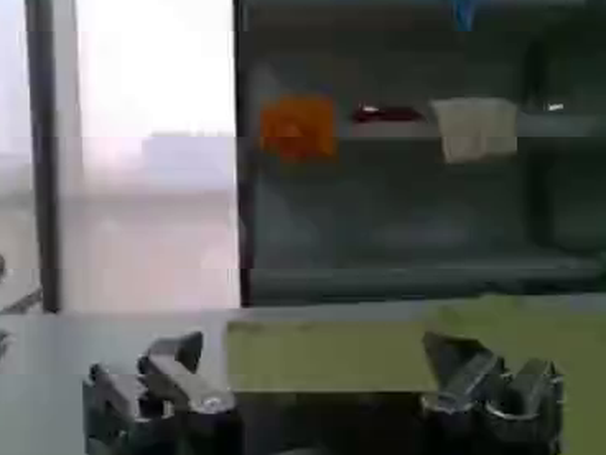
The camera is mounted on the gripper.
The surface at 76,203 lies at roughly 1.87 meters from the camera.
The surface at 351,361 and the surface at 368,45 sit about 1.34 meters from each other.
The camera is separated from the surface at 307,216 by 1.70 meters.
The surface at 351,361 and the surface at 368,45 differ in depth, and the closer of them is the surface at 351,361.
The estimated distance from the surface at 76,203 to the surface at 205,281 is 0.53 meters.
The vector from the surface at 386,175 to the surface at 307,216 has a length of 0.28 meters.
Measured from the camera, the surface at 81,5 is 1.80 meters away.
